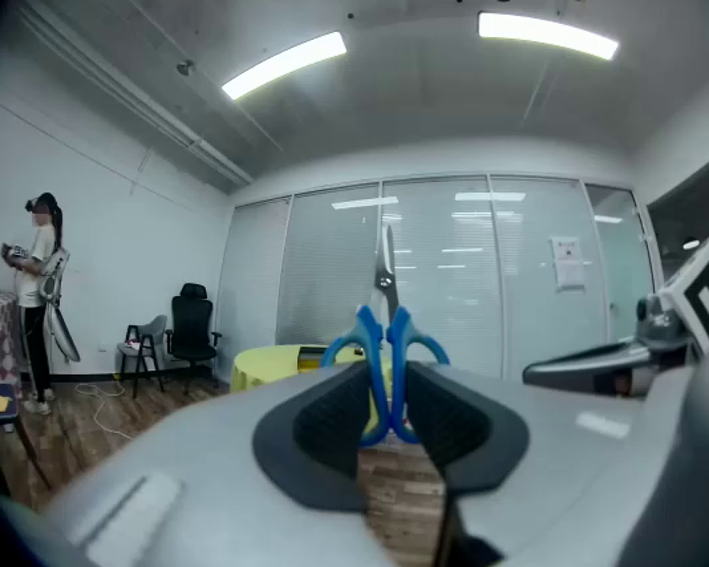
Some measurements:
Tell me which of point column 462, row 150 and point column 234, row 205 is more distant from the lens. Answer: point column 234, row 205
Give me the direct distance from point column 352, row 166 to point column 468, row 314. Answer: around 1.97 m
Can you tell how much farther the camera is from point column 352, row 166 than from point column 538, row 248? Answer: around 0.73 m
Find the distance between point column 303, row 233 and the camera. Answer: around 2.16 m
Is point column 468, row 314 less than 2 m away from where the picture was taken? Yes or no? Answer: yes
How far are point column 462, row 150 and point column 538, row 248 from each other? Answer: around 1.29 m
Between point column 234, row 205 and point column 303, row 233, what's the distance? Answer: around 1.47 m
